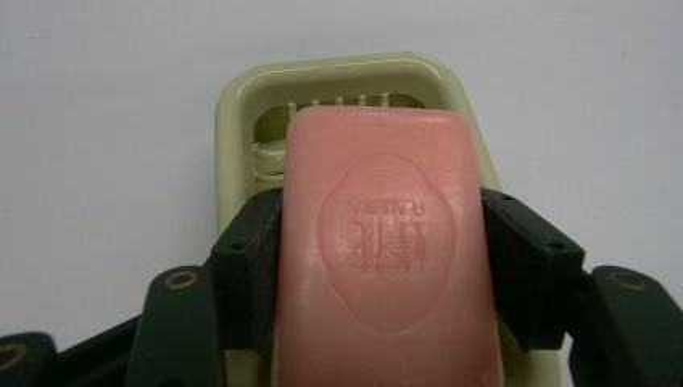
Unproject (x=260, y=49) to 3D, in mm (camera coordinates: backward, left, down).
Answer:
(-163, 38, -68)

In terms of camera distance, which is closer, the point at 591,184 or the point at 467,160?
the point at 467,160

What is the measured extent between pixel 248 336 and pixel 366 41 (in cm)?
14.5

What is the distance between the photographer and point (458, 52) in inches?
6.63

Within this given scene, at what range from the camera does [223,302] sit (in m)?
0.067

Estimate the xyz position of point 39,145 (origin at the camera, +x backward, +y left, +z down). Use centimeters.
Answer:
(-14.0, 12.2, -1.9)

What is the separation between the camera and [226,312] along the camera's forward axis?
0.068 meters

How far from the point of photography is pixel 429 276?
2.77 inches

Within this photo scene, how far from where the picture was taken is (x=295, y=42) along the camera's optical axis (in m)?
0.166

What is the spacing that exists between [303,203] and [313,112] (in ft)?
0.074

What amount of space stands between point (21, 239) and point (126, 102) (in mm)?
65

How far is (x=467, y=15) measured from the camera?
0.583 feet

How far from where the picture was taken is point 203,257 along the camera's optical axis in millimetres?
127

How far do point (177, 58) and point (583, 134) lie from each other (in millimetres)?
186

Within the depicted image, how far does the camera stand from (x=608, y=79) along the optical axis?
0.166 m

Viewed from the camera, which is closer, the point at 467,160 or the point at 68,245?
the point at 467,160

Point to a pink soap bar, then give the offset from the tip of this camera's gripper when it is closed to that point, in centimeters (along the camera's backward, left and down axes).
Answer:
(379, 242), offset (4.2, 0.2, 0.2)

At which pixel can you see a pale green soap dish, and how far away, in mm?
(242, 104), 116 mm

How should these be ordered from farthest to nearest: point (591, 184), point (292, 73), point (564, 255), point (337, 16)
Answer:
point (337, 16) → point (591, 184) → point (292, 73) → point (564, 255)
